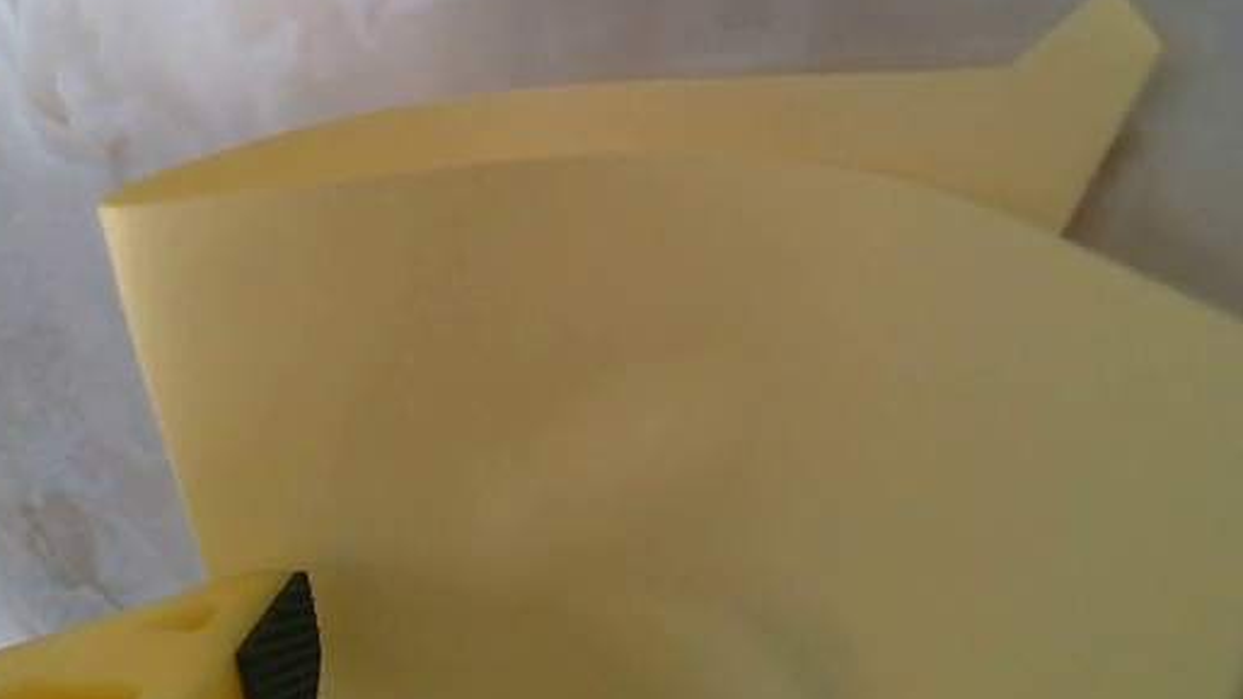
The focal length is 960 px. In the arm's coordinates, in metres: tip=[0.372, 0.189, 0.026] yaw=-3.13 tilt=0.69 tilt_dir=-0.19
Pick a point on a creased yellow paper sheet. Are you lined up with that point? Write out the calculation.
Creased yellow paper sheet: pixel (1014, 136)
Going straight down, the gripper lands at: (555, 616)
Gap right in the picture: about 0.032 m
Gap up in the picture: about 0.050 m
Picture right, in the arm's axes = (cos(yaw), sin(yaw)) = (cos(-3.13), sin(-3.13)) = (-1.000, -0.012)
Picture up, in the arm's axes = (-sin(yaw), cos(yaw)) = (0.012, -1.000)
Move = gap right * picture right + gap up * picture up = 0.032 * (-1.000, -0.012) + 0.050 * (0.012, -1.000) = (-0.031, -0.050) m
Target = tip + move = (0.372, 0.189) + (-0.031, -0.050) = (0.341, 0.139) m
Length of the move = sqrt((-0.031)^2 + (-0.050)^2) = 0.059 m
Lined up (within 0.02 m)? 0.059 >= 0.02, so no
